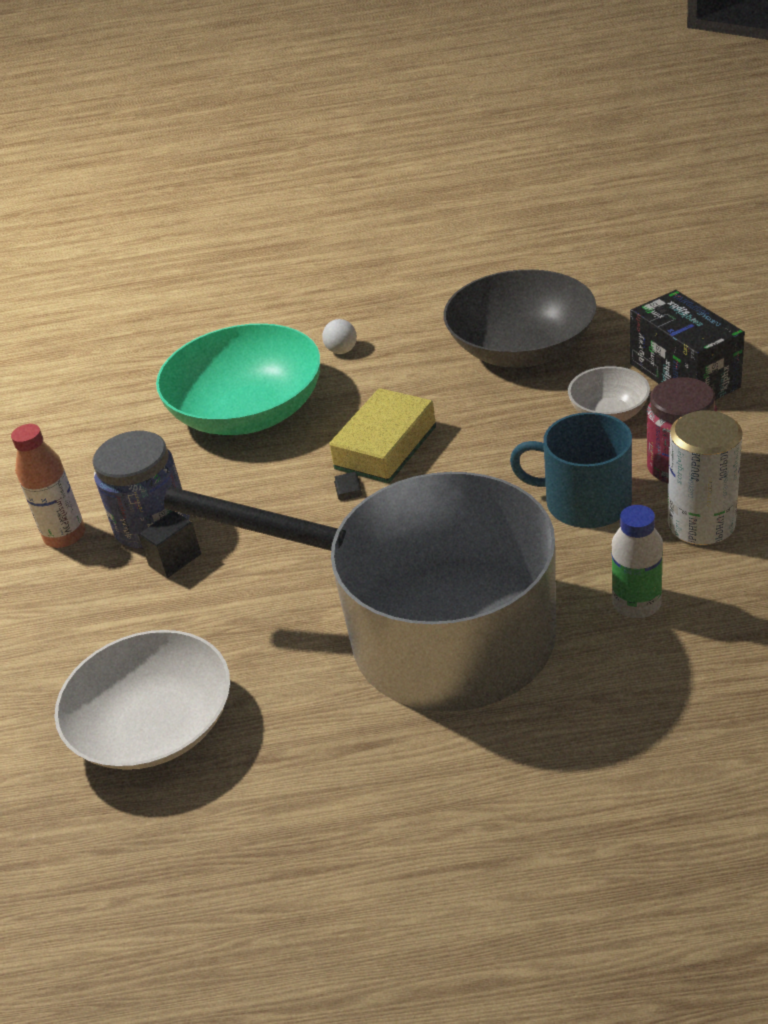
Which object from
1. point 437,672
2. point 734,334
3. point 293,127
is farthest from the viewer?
point 293,127

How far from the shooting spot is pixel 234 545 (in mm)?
1342

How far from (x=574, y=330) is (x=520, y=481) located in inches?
10.55

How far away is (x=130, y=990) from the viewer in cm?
96.6

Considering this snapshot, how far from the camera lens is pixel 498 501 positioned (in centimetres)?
120.5

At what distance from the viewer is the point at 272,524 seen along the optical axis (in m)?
1.169

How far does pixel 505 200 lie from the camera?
6.052 ft

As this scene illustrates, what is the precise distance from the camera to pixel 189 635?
1.191m

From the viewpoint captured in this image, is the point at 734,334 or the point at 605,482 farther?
the point at 734,334

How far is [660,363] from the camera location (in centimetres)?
144.1

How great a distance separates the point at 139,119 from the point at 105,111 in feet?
0.293

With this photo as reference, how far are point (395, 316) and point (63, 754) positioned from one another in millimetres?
747

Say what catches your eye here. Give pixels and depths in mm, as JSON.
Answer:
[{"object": "plug", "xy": [347, 486], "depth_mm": 1377}, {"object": "ball", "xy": [339, 336], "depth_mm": 1563}]

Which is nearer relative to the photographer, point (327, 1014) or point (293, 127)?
point (327, 1014)

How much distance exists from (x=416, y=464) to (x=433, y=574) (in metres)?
0.183

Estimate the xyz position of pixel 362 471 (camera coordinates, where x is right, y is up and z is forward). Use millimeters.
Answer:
(-24, 44, 1395)

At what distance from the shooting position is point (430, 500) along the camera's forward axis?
1.225 m

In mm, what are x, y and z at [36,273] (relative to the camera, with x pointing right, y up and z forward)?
(-506, 347, 1854)
